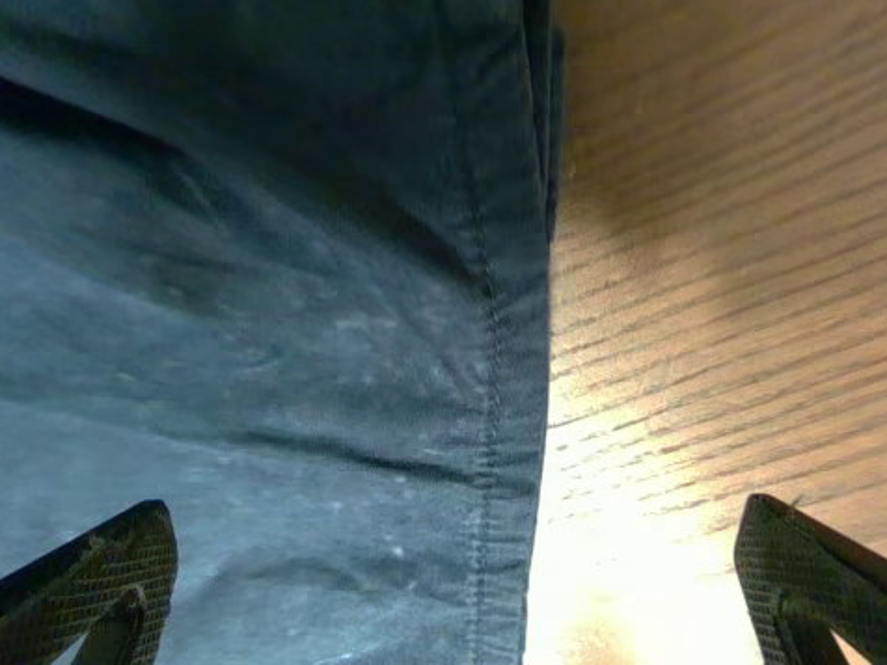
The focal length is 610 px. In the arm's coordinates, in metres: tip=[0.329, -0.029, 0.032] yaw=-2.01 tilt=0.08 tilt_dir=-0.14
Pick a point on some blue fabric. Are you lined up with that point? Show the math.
Blue fabric: at (209, 190)
Going straight down, the gripper lands at: (456, 417)
Offset right in the picture ≈ -0.048 m
Offset up in the picture ≈ 0.050 m
Picture right, in the arm's axes = (cos(yaw), sin(yaw)) = (cos(-2.01), sin(-2.01)) = (-0.425, -0.905)
Picture up, in the arm's axes = (-sin(yaw), cos(yaw)) = (0.905, -0.425)
Move = offset right * picture right + offset up * picture up = -0.048 * (-0.425, -0.905) + 0.050 * (0.905, -0.425) = (0.066, 0.022) m
Target = tip + move = (0.329, -0.029) + (0.066, 0.022) = (0.395, -0.007) m
Distance to move = sqrt(0.066^2 + 0.022^2) = 0.070 m
Lined up (within 0.02 m)? 0.070 >= 0.02, so no
